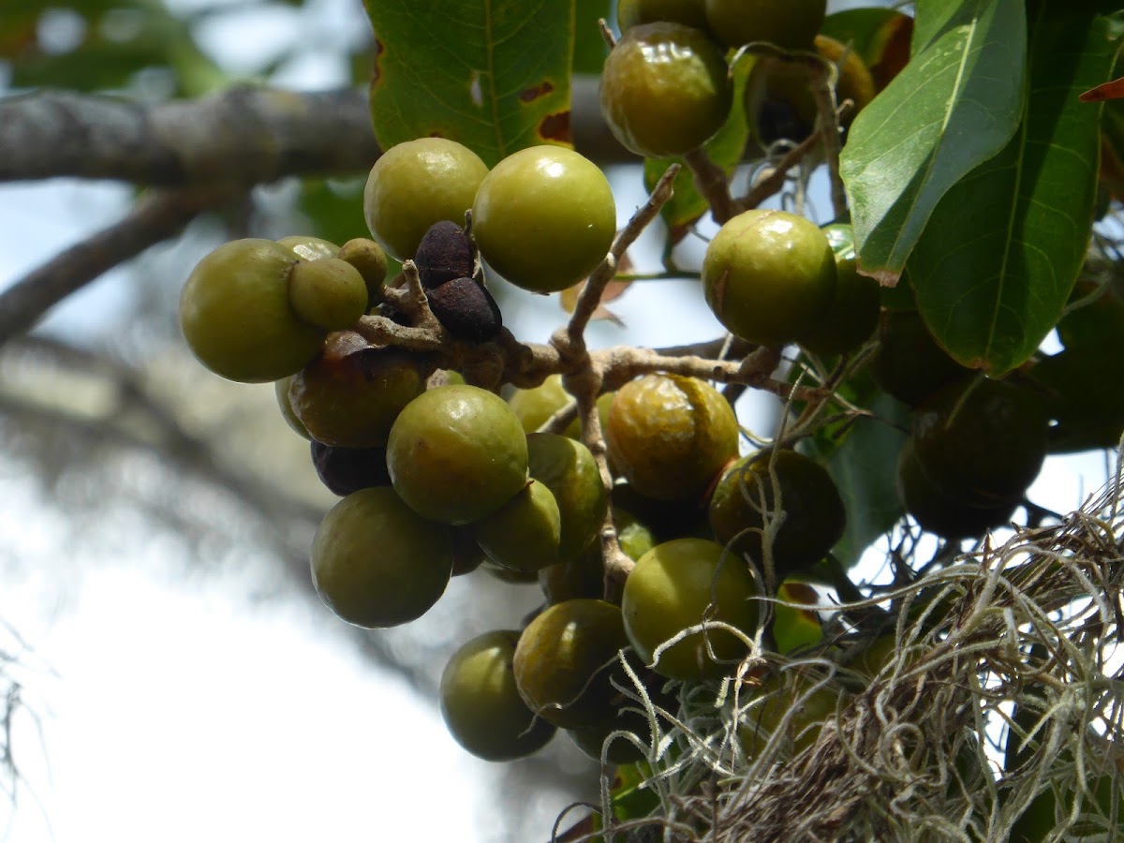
The distance from the camera to the round fruit @ (544, 218) is 236 mm.
The true width of the round fruit @ (544, 218) is 18 mm.
The range from the camera to the dark purple fruit @ (349, 466) is 247 mm.
